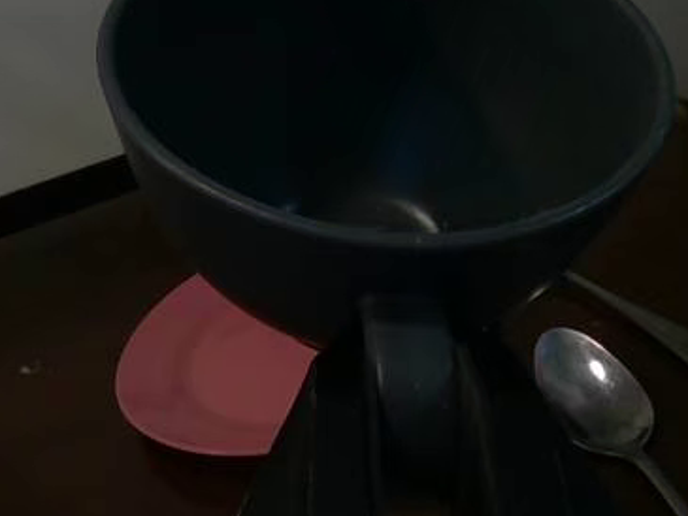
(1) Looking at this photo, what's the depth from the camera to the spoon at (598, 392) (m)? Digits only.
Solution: 0.311
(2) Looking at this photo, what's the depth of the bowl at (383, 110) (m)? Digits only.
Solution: 0.171
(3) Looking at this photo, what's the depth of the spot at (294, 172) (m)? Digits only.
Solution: 0.174
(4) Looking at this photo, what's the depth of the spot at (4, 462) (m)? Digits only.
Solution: 0.385
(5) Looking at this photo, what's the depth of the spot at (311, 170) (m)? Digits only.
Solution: 0.175
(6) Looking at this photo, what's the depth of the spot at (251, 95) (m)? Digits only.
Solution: 0.159
